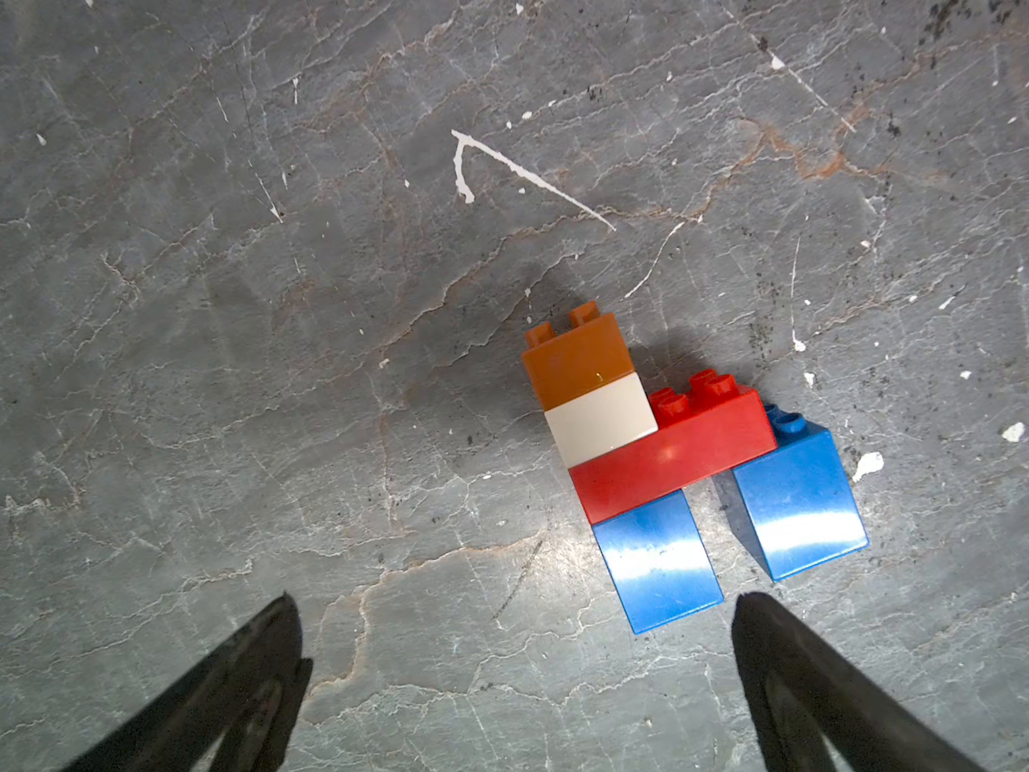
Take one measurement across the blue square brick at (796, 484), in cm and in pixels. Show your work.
True size ≈ 3.1 cm
Edge pixels: (744, 503), (843, 467)
Size in the image = √((843 - 744)² + (503 - 467)²) = 105 px
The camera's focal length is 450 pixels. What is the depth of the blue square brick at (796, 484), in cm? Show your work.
Depth = focal length · true size / size in the image = 450 · 3.1 / 105 = 13.3 cm
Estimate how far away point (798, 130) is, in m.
0.155
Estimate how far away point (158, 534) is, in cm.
18.9
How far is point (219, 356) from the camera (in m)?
0.179
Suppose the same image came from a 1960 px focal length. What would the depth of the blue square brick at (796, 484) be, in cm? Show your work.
Depth = focal length · true size / size in the image = 1960 · 3.1 / 105 = 57.9 cm
